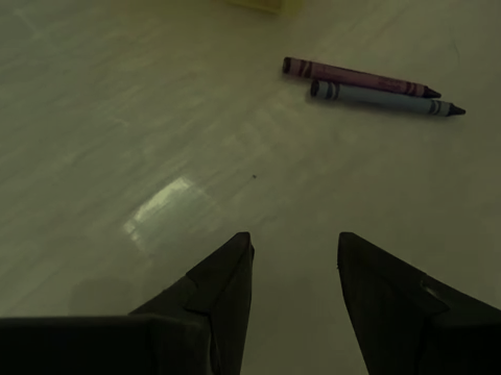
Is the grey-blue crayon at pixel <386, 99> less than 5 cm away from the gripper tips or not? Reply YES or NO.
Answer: NO
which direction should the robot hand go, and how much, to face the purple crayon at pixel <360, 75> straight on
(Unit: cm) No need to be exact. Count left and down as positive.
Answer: (-4, -5)
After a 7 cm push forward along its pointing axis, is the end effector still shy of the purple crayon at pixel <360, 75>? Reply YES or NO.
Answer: YES
